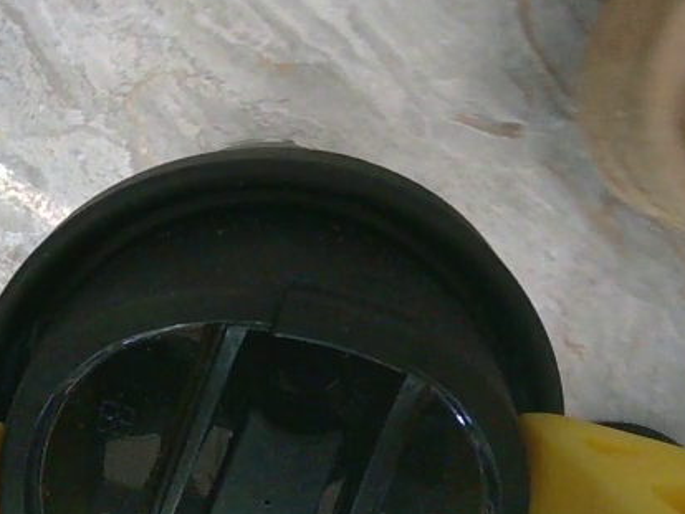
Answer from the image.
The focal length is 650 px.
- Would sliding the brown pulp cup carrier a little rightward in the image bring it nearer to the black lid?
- No
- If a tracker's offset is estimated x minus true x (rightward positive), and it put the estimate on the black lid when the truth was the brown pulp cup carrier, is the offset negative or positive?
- Negative
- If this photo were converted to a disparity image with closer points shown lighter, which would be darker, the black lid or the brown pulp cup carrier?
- The brown pulp cup carrier
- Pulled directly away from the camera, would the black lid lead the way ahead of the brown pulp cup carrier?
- No
